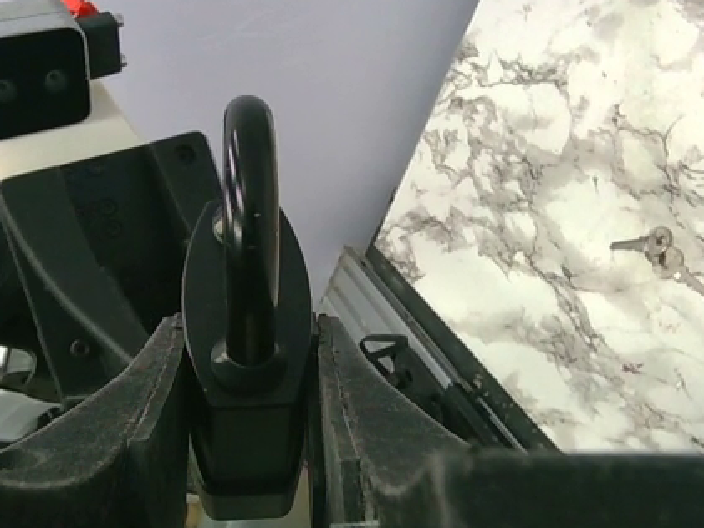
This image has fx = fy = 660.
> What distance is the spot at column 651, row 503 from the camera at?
3 centimeters.
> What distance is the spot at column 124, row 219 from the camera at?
22 centimeters.
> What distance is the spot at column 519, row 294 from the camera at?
52 centimeters.
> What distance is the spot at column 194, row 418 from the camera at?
13 centimeters.
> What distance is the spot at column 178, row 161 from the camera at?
23 centimeters.
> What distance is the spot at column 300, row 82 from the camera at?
70 centimeters.
